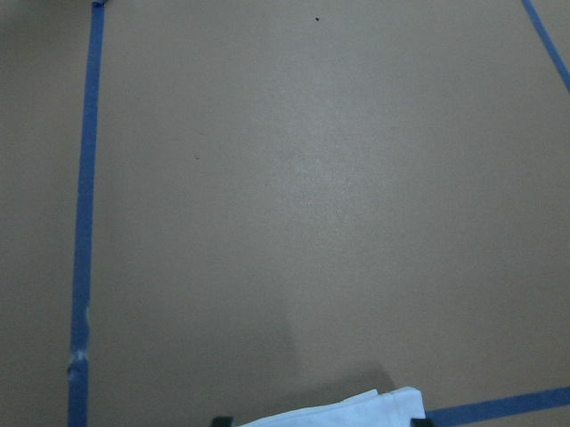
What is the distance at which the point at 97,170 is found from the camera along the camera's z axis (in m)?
0.282

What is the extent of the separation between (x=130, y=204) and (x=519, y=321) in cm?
26.6

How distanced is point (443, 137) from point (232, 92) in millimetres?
171

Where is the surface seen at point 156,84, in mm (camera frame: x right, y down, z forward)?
(-100, -99, 319)

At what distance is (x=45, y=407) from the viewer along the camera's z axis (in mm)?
219

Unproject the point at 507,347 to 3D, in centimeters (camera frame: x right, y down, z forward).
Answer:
(13.9, 8.5, 25.8)

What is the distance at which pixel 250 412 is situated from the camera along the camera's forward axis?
228 millimetres

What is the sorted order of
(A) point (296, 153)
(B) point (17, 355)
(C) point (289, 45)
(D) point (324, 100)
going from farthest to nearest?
(C) point (289, 45) → (D) point (324, 100) → (A) point (296, 153) → (B) point (17, 355)

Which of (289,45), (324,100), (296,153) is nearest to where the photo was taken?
(296,153)

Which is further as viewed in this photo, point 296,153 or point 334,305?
point 296,153

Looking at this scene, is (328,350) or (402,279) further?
(402,279)

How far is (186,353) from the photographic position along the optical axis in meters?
0.238

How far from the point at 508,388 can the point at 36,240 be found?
0.303 meters

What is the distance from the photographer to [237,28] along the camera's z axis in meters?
0.353

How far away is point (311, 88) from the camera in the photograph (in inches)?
13.08

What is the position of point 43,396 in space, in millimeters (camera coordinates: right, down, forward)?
(-131, 100, 221)

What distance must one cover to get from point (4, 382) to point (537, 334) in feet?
1.040

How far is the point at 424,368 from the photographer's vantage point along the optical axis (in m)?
0.248

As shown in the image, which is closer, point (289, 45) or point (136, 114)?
point (136, 114)

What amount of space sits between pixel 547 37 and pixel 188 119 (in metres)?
0.344

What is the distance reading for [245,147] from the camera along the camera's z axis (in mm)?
302

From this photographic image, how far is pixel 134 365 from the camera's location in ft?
0.763

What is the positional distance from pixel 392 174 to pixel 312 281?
10.3 cm
